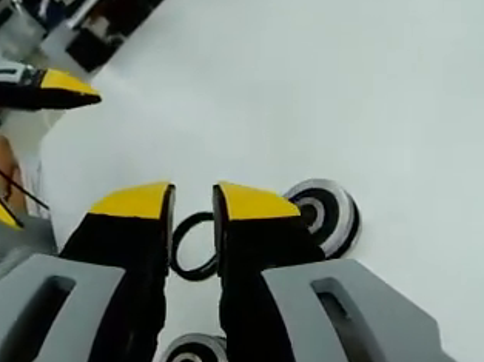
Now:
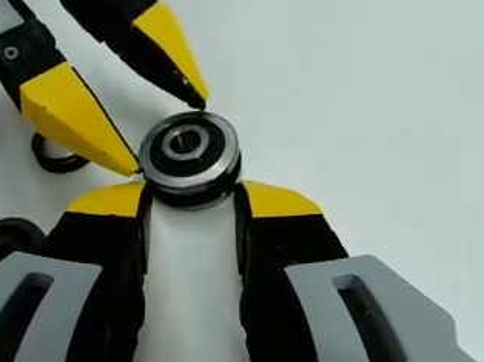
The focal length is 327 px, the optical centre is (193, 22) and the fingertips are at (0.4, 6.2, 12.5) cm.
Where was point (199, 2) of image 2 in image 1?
[229, 48]
